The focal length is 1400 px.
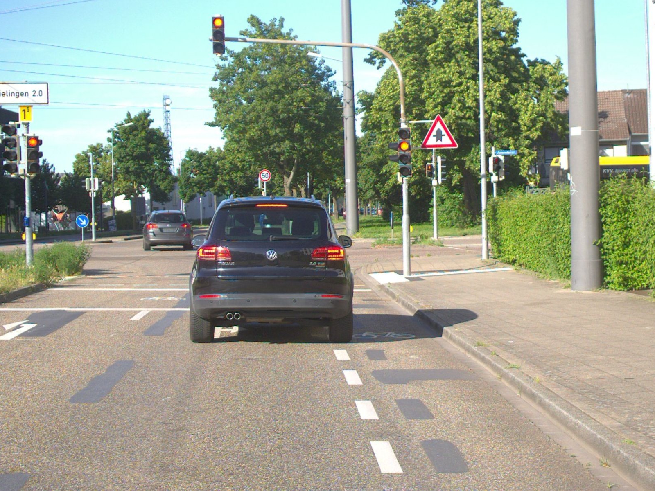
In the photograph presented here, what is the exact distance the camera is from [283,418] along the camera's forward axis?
1016cm

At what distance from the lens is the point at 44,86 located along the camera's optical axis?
30.6 m

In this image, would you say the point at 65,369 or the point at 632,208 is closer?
the point at 65,369

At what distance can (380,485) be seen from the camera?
790 centimetres

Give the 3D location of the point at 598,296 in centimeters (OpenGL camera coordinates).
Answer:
(414, -78, -2138)

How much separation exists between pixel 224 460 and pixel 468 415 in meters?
2.47

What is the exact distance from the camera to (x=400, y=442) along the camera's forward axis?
929 centimetres

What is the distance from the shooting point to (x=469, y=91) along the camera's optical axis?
60.0m

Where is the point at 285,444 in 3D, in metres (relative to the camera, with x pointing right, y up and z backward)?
(-0.27, -1.29, -9.17)

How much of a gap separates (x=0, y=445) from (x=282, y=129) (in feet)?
233

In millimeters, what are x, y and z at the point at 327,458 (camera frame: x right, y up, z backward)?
(-1, -1296, -8581)

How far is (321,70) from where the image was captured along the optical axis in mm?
77530

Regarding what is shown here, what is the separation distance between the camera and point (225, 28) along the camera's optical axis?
99.8ft

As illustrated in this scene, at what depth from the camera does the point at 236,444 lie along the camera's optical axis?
29.9 feet

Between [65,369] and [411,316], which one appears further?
[411,316]

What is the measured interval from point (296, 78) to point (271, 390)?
66.6 metres

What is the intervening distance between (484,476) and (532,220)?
72.9 feet

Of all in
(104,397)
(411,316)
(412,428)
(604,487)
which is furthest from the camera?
(411,316)

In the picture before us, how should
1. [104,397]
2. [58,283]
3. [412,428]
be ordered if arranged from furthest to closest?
1. [58,283]
2. [104,397]
3. [412,428]

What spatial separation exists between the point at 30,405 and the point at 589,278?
42.6 feet

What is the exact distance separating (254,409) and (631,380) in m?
3.08

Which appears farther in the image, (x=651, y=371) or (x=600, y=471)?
(x=651, y=371)

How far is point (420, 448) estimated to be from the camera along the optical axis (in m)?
9.11
